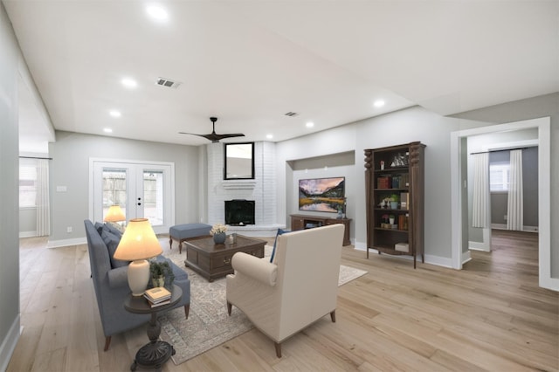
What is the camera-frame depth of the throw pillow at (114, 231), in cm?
322.9
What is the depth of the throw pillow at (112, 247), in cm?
229.7
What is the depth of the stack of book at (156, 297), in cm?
183.2
